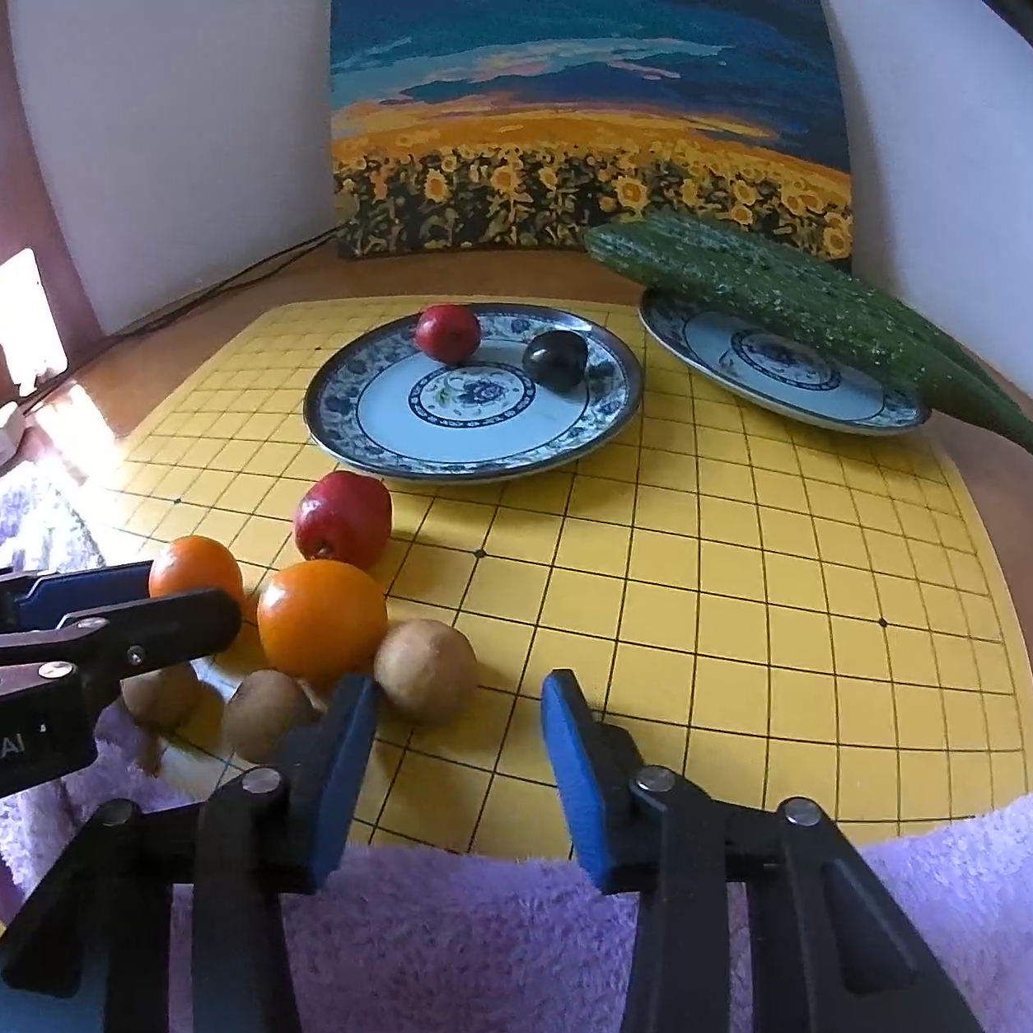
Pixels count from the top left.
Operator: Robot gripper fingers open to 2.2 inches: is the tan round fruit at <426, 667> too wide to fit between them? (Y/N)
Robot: N
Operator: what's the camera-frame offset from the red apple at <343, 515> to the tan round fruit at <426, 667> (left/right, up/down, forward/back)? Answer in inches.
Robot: right by 1.0 / down by 1.5 / back by 1.2
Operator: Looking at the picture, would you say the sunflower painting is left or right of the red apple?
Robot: right
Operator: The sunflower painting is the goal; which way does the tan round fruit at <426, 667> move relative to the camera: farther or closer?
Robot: farther
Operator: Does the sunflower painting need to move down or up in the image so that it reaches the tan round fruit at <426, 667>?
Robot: down
